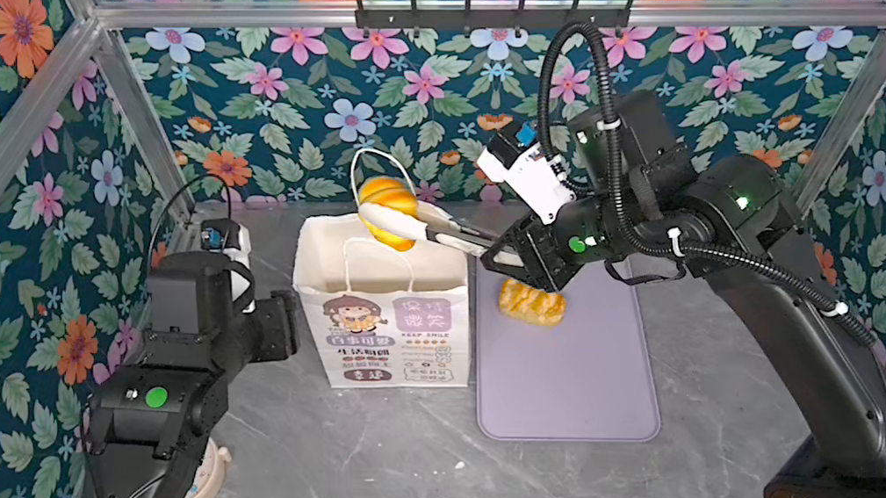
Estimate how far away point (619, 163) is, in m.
0.492
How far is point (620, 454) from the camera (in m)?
0.925
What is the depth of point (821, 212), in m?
1.205
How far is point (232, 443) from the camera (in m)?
0.944
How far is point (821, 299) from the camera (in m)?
0.444
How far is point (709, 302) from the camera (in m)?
1.092
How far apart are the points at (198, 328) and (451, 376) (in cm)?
49.7
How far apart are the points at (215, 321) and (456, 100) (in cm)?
66.5
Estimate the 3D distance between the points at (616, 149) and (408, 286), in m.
0.348
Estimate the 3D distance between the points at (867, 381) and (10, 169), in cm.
89.2
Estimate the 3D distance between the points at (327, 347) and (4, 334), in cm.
40.0
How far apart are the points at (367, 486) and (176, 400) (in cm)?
48.6
